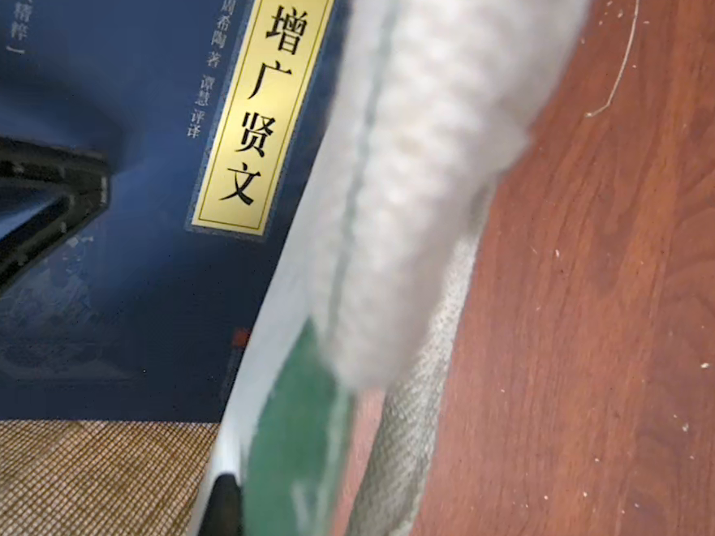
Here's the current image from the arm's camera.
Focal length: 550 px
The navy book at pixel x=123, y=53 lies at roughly 15.6cm from the camera.
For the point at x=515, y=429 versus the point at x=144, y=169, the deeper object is the point at x=515, y=429.
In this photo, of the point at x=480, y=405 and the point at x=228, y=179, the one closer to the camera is the point at x=228, y=179.
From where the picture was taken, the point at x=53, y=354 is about 19.3cm away.
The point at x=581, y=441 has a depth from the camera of 29.2cm.
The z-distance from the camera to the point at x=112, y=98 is 15.9cm.
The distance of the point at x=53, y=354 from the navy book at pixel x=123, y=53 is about 10.8cm.
